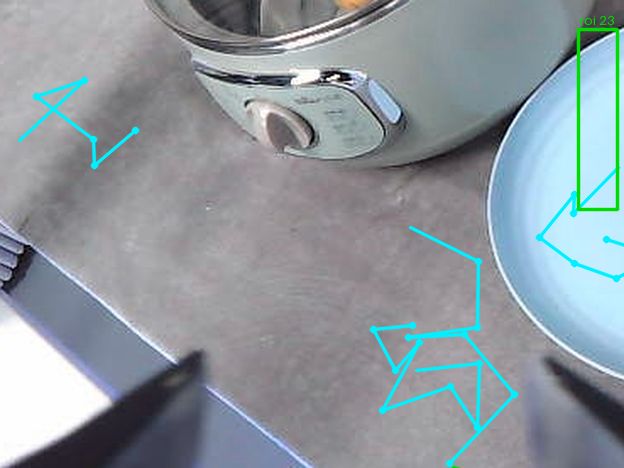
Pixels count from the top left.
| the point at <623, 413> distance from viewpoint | 4in |
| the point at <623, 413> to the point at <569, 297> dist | 11in |
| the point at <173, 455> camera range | 5in |
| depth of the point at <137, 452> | 4in |
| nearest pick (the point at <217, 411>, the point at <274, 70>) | the point at <274, 70> |
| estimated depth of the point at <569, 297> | 15in |
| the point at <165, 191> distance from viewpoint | 22in |
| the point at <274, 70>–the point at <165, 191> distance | 8in |
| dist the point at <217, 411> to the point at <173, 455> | 14in |
